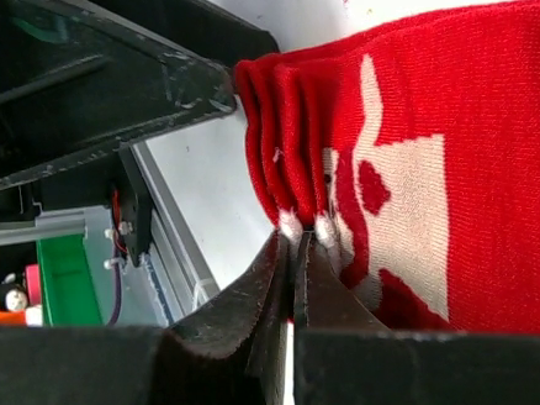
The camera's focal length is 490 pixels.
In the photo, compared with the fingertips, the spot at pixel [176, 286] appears lower.
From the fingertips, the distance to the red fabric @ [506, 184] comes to 74 mm.
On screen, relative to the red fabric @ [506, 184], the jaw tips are lower.
